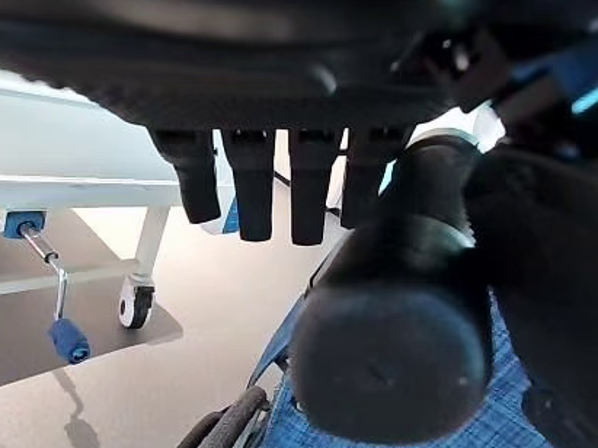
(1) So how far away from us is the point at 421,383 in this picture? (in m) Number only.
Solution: 0.058
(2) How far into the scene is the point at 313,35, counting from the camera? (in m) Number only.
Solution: 0.055
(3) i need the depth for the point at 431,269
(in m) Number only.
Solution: 0.062
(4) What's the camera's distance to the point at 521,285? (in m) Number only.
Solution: 0.060
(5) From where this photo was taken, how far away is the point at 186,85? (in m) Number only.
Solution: 0.066
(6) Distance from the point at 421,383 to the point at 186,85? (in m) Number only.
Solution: 0.053
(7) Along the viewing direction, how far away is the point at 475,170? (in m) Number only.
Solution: 0.061
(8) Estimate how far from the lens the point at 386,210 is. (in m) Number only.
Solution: 0.085
